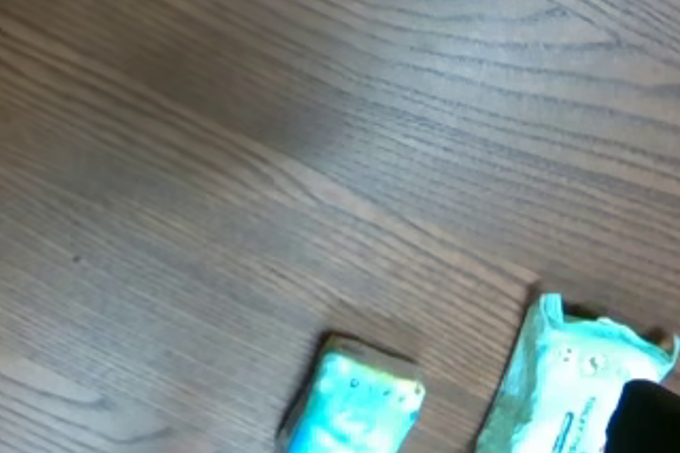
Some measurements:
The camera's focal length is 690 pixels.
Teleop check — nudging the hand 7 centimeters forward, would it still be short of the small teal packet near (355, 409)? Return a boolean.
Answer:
True
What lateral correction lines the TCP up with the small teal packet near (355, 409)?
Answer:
Right: 3.9 centimeters
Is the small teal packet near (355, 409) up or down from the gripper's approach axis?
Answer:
Down
